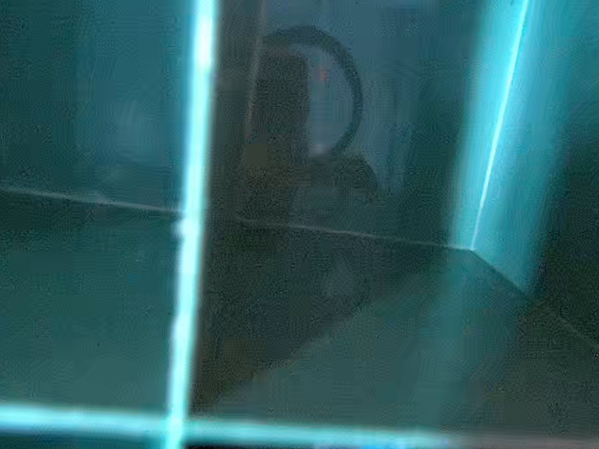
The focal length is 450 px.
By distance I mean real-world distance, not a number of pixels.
Operator: How much distance lies between the spot at (154,36) and the spot at (161,50), point to point?
Robot: 0.3 cm
Operator: How far does the camera sit from the spot at (306,206)?
A) 6.0 cm B) 11.0 cm
Robot: B
Operator: What depth would a depth sensor at the camera report for the spot at (161,50)?
A) 10.1 cm B) 7.0 cm
Robot: A
Operator: Would the spot at (385,7) be more than 4.8 cm from the camera in this shot?
A) Yes B) No
Robot: A
Operator: Find the distance between the spot at (154,36) and the camera.
A) 6.6 cm B) 10.0 cm
Robot: B
Operator: What's the z-distance of the spot at (27,126) from the camera?
A) 5.1 cm B) 10.3 cm
Robot: B
